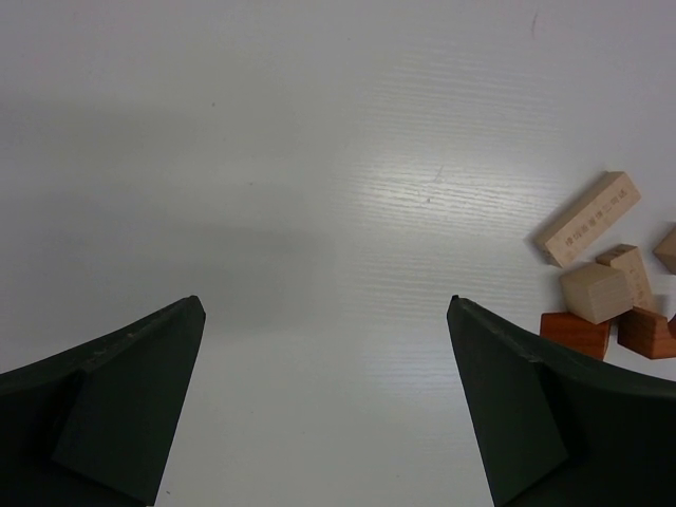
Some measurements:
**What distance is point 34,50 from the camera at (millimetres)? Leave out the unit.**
235

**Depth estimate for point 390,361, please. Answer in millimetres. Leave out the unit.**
298

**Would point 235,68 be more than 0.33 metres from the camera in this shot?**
no

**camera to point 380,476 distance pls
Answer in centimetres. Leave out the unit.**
31.5

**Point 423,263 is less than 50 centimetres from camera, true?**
yes

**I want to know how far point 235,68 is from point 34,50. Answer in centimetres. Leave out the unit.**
11.2

